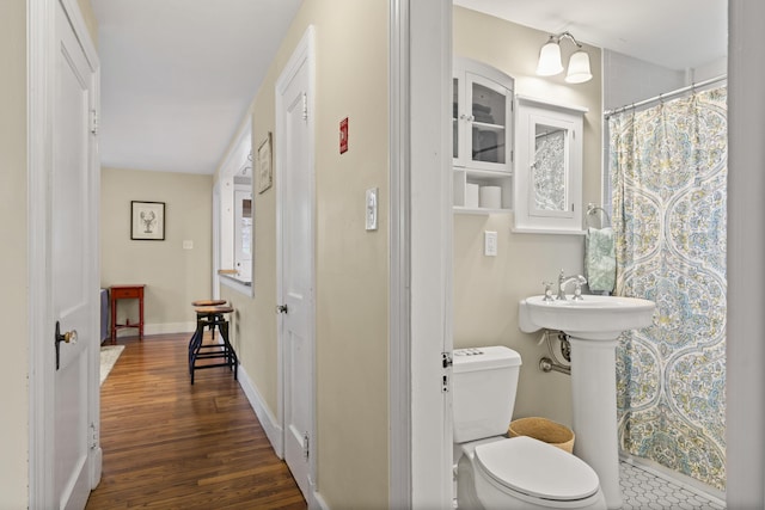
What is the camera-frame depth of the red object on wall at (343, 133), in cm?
154.6
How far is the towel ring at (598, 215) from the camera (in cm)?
253.3
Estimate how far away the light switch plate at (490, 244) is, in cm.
222.5
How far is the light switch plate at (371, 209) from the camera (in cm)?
131.9
